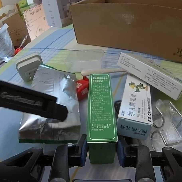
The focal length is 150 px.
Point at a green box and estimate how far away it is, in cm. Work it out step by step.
Pixel: (101, 108)
Endpoints: (87, 119), (115, 118)
Span in the image = sqrt((115 - 87)^2 + (119 - 118)^2) = 28 px
Actual span ≈ 2.6 cm
Distance = focal length * actual span / span in the image = 150 * 2.6 / 28 = 13.9 cm
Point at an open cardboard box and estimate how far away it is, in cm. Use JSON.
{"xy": [134, 28], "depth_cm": 31.2}
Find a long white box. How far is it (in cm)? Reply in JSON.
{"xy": [152, 76], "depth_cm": 22.1}
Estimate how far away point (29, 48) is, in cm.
47.6
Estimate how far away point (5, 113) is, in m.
0.259
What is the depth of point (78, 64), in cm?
34.9
